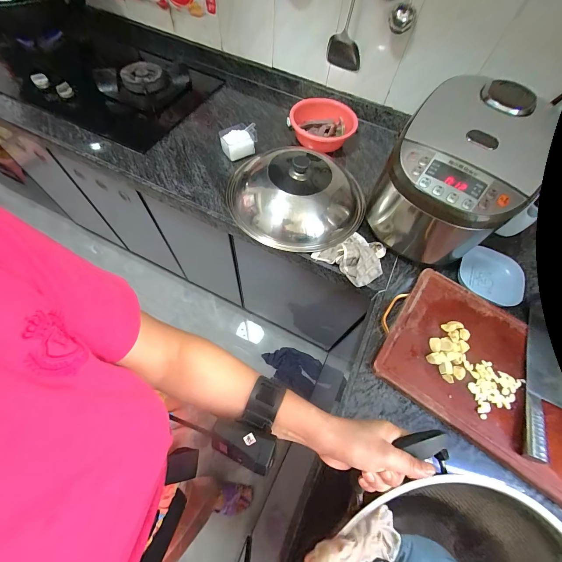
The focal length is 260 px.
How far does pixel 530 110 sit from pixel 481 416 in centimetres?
56.9

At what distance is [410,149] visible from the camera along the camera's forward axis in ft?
1.689

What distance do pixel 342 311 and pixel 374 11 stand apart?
108.7cm

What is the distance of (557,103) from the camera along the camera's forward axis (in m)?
0.657

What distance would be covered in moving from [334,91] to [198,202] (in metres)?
0.605

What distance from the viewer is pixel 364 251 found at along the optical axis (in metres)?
0.575

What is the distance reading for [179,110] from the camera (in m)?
0.891

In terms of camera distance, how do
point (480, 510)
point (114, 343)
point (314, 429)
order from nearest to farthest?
point (114, 343) < point (314, 429) < point (480, 510)

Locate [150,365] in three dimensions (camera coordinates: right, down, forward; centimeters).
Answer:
(-14.2, 9.2, 28.7)

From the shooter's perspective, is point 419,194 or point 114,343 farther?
point 419,194

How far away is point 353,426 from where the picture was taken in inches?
11.13

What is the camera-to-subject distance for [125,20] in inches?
38.89

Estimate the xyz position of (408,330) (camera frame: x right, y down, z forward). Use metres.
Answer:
(0.259, 0.100, 0.537)

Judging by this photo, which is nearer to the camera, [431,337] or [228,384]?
[228,384]

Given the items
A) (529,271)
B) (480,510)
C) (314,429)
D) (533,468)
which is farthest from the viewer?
(529,271)

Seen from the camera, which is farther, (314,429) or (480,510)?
(480,510)

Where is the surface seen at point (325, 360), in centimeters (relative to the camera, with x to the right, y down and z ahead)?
(21.4, 38.1, 125.7)

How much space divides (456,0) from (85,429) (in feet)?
3.643

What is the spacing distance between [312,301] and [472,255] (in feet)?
2.760

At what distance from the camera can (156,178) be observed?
28.10 inches

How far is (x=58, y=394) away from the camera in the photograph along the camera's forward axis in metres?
0.158

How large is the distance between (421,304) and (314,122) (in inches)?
25.15

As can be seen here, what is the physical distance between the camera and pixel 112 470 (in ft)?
0.602
